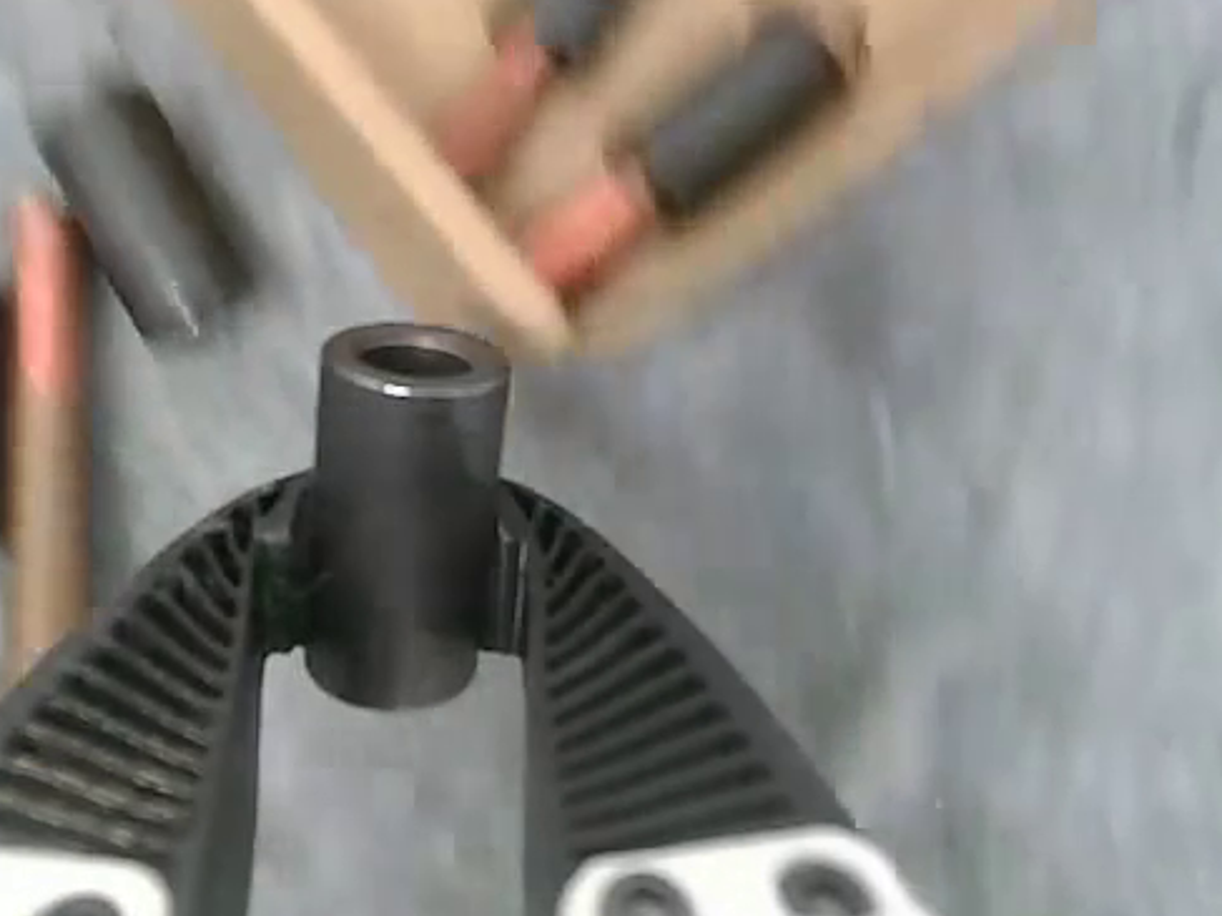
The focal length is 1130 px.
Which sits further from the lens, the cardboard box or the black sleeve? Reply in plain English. The cardboard box is further away.
